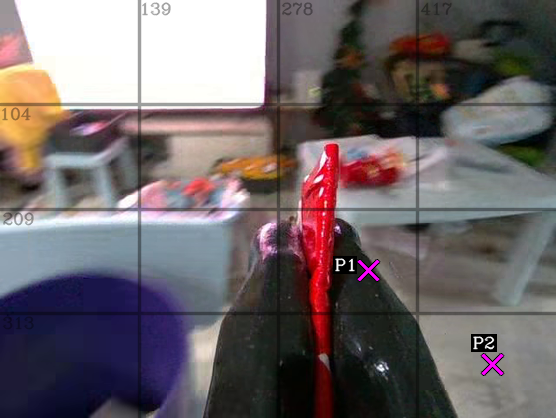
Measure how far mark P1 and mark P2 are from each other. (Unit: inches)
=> They're about 47.6 inches apart.
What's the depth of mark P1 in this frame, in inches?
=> About 2.7 inches.
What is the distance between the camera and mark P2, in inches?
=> The camera is 40.3 inches from mark P2.
